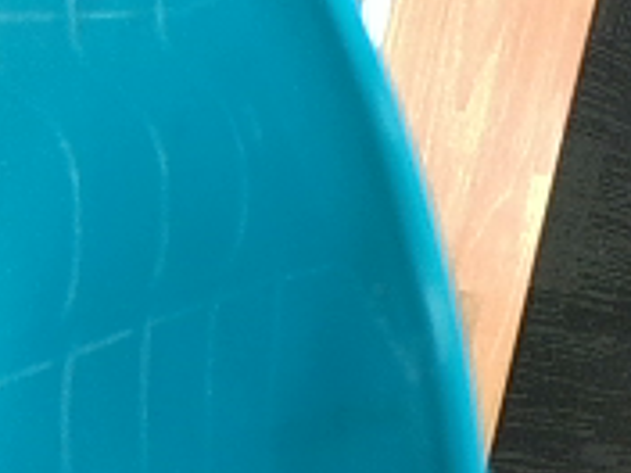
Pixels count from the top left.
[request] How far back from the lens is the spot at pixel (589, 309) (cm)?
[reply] It's 144.6 centimetres away.
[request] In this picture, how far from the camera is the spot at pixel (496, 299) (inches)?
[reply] 14.9 inches.
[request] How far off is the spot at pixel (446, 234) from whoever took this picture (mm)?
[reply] Roughly 362 millimetres from the viewpoint.
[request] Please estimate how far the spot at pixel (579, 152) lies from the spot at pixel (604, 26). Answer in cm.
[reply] Around 16.3 centimetres, point to point.
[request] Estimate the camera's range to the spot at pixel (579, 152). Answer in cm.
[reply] Roughly 138.8 centimetres.
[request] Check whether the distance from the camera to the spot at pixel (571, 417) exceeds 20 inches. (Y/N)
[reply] Y
